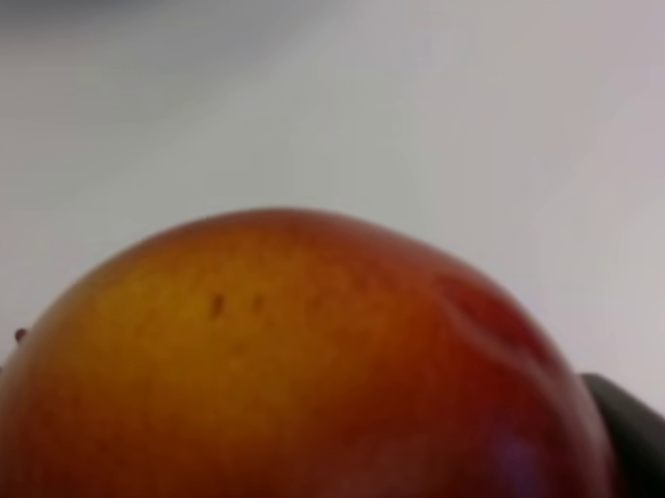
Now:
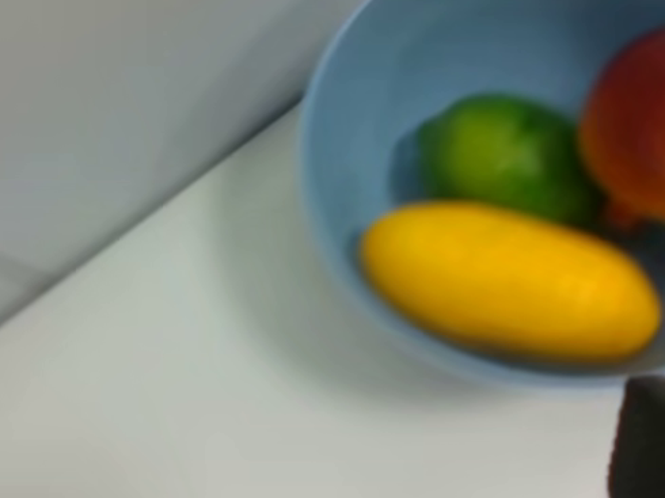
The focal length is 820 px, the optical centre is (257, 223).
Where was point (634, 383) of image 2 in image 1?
on the gripper
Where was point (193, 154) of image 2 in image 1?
out of view
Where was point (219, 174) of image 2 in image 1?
out of view
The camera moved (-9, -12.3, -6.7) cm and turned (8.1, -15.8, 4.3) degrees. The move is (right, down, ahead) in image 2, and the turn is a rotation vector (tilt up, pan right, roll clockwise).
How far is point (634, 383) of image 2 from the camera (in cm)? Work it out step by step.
Same point in image 1: it moves with the camera, so can't triangulate
Depth ≈ 11.9 cm
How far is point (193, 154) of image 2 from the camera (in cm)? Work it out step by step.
Same point in image 1: out of view, so can't triangulate
Depth ≈ 43.2 cm
